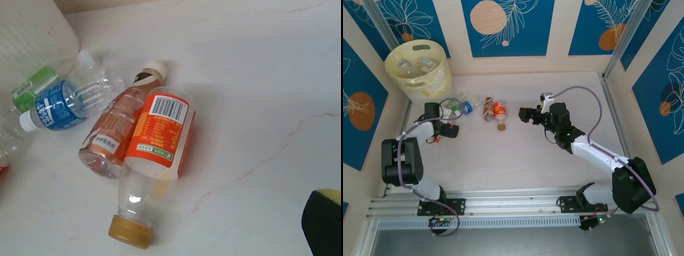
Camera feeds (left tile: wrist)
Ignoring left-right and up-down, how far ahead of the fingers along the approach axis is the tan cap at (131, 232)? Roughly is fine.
13 centimetres.
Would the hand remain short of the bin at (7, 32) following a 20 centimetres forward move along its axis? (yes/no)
Yes.
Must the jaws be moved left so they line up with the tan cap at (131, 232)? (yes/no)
Yes.
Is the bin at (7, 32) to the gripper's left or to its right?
Left.
